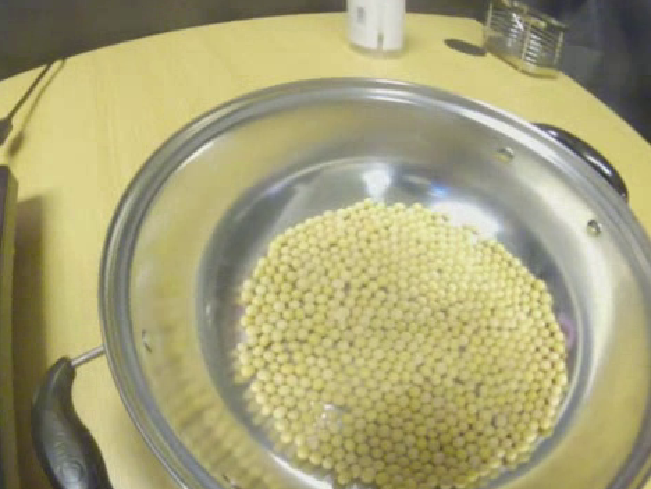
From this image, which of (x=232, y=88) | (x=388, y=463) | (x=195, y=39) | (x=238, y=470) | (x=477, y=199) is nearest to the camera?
(x=238, y=470)

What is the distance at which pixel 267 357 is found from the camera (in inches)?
8.54

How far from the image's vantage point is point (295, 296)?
24.1 cm

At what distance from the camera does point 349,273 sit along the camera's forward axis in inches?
9.97

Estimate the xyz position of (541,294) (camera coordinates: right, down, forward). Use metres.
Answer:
(0.137, 0.025, 0.255)

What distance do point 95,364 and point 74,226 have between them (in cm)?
12.7

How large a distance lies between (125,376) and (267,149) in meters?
0.165

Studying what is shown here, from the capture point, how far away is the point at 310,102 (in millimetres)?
253

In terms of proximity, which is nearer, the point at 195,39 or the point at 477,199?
the point at 477,199

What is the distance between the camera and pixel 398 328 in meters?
0.237

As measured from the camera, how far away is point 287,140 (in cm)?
25.8

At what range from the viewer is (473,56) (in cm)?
52.7

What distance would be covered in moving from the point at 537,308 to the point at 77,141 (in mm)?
391

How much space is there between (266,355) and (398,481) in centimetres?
9.7

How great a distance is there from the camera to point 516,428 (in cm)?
20.3

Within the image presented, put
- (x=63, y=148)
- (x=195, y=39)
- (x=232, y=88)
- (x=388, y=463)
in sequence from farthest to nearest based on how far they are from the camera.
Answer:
(x=195, y=39), (x=232, y=88), (x=63, y=148), (x=388, y=463)

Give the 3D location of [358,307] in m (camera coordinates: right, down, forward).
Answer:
(0.018, 0.037, 0.241)

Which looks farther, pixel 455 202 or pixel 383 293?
pixel 455 202

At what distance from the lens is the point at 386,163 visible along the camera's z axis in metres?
0.282

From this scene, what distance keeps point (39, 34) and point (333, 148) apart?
0.451 m

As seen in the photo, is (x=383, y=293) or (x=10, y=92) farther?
(x=10, y=92)

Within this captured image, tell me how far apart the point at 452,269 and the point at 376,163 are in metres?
0.086

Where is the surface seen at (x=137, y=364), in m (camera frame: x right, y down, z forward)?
(-0.070, 0.050, 0.151)
